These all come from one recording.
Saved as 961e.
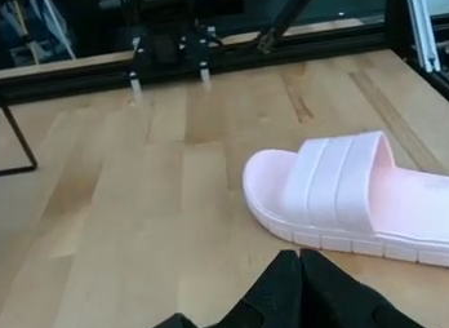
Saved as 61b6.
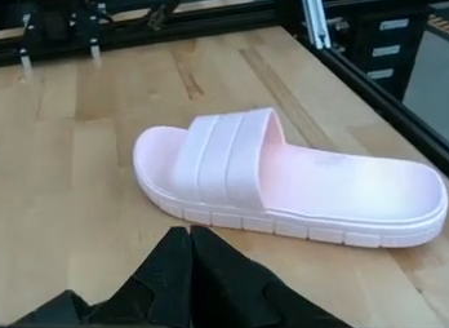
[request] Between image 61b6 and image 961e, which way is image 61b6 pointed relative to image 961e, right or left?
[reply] right
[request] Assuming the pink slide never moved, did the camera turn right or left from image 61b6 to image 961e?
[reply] left
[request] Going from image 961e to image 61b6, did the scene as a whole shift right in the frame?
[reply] no
